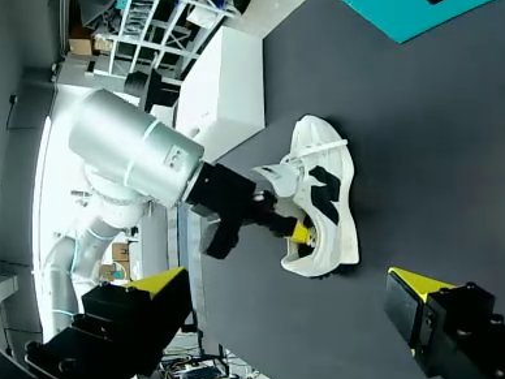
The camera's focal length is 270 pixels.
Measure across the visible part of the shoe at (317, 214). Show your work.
Physical size ≈ 25.7 cm
Endpoints: (294, 131), (333, 268)
Size in the image = √((333 - 294)² + (268 - 131)²) = 142 px
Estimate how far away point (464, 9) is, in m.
0.297
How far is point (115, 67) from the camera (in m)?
4.113
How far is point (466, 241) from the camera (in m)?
0.297
